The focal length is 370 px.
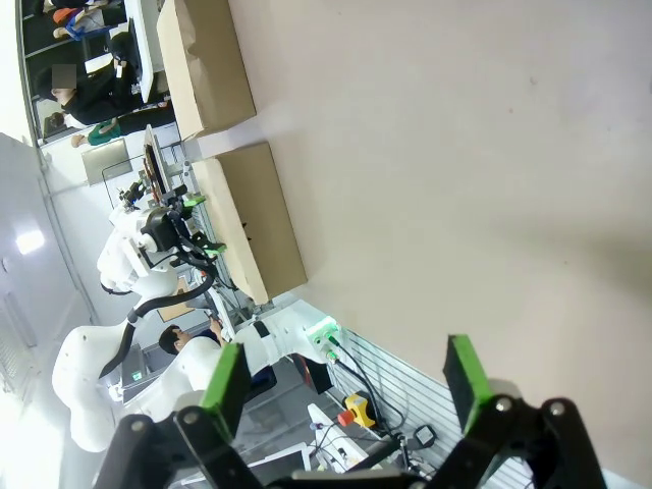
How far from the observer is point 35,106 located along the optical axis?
424.2 cm

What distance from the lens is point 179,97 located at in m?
0.55

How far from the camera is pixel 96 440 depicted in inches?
26.33

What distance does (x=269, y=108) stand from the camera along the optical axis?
0.49 meters

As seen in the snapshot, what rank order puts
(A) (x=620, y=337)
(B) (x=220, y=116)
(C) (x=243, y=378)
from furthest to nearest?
(B) (x=220, y=116) → (A) (x=620, y=337) → (C) (x=243, y=378)

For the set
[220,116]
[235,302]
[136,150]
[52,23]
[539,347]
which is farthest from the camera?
[136,150]

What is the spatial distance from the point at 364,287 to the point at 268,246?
192mm

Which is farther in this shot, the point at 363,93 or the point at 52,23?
the point at 52,23

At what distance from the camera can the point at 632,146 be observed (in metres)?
0.14

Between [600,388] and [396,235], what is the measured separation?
235 mm

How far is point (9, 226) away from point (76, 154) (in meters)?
2.37

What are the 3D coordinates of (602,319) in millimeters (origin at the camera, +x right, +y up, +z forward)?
(182, -45, 191)

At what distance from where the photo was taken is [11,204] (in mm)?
3098

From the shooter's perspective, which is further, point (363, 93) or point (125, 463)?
point (363, 93)

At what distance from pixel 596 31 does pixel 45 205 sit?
6.19 metres

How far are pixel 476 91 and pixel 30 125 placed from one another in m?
6.32

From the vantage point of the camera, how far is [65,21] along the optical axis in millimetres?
3115

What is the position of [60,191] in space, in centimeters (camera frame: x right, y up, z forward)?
(-426.2, 95.4, 475.3)

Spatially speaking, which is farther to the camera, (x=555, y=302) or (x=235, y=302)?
(x=235, y=302)

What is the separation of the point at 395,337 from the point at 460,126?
275 mm

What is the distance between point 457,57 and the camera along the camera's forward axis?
0.709 feet

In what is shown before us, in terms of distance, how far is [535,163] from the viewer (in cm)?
20.1

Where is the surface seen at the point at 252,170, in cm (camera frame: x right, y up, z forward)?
(-11.3, 12.1, 54.1)
